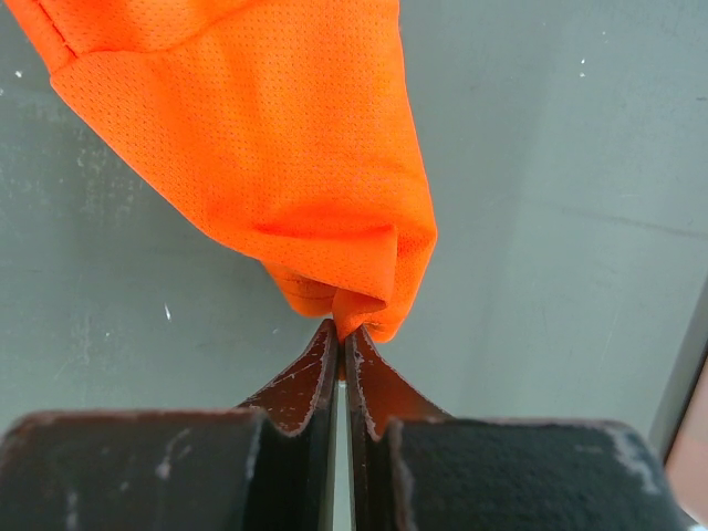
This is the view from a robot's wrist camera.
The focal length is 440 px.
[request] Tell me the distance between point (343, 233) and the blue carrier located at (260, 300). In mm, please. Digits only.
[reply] Not visible
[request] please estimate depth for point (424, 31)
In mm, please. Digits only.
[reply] 152
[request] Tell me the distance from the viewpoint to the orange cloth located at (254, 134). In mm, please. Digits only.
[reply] 121
